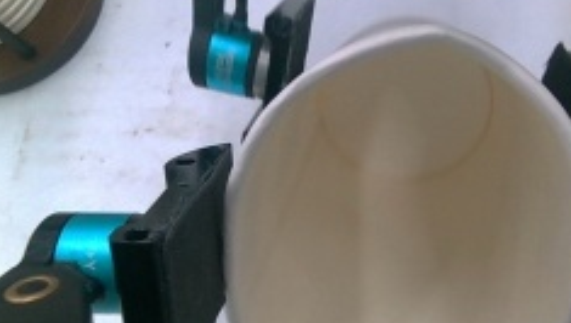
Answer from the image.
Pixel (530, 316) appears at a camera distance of 9.3 cm.
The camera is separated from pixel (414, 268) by 12.9 cm.
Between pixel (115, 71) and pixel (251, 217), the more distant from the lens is pixel (115, 71).
